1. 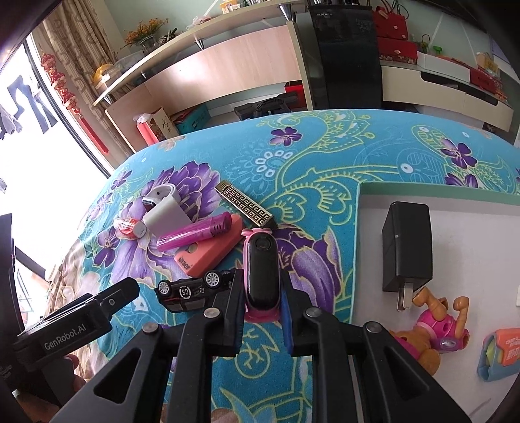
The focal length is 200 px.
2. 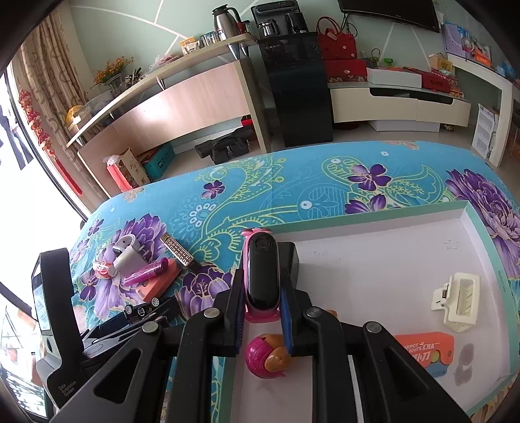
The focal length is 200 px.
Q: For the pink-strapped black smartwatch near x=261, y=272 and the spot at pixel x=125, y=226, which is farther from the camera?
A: the spot at pixel x=125, y=226
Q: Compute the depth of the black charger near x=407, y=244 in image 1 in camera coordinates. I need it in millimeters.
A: approx. 94 mm
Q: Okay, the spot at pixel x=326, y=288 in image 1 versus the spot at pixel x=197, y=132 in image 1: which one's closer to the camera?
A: the spot at pixel x=326, y=288 in image 1
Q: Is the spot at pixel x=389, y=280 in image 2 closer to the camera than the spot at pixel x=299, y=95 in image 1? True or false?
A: true
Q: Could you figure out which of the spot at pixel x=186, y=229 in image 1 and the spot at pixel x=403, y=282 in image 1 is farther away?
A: the spot at pixel x=186, y=229 in image 1
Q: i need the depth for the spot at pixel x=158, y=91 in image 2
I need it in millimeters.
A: approx. 1105 mm
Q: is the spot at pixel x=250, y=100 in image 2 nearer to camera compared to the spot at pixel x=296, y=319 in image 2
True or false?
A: false
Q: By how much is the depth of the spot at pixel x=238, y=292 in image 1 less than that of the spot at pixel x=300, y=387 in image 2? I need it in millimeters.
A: 29 mm
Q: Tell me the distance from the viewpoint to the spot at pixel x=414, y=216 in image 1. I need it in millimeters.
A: approx. 100 mm
